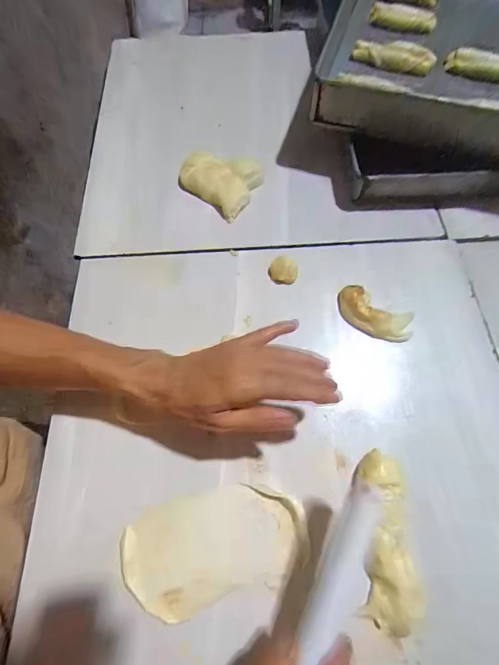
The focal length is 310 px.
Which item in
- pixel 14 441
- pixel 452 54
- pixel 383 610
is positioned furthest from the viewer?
pixel 452 54

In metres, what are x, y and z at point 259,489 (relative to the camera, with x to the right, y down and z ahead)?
(0.009, 0.153, 0.305)

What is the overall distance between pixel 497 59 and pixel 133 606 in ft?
2.655

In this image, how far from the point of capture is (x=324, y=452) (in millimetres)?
318

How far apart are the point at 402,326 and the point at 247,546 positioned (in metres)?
0.278

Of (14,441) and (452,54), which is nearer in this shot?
(14,441)

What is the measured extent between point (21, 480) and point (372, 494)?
1.116 ft

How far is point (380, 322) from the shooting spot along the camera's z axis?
1.156ft

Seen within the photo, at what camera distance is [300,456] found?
1.045ft

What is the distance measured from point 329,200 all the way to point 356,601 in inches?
18.44

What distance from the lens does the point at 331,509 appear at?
0.968 feet

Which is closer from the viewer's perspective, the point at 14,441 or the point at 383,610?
the point at 383,610

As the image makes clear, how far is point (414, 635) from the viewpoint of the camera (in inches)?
10.40

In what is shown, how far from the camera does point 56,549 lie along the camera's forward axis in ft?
0.957

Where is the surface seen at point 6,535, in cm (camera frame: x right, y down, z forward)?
(-21.8, 18.2, 28.1)

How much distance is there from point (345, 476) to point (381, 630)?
0.119 metres

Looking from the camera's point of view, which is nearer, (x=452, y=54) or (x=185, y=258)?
(x=185, y=258)

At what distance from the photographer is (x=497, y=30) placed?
0.483 metres

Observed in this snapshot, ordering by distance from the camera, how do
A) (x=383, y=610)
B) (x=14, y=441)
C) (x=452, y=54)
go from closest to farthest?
1. (x=383, y=610)
2. (x=14, y=441)
3. (x=452, y=54)

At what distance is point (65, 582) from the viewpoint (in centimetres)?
28.3

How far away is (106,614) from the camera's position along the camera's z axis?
0.274 m

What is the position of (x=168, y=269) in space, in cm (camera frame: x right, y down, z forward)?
(-10.6, -8.3, 41.5)

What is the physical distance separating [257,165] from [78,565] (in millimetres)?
501
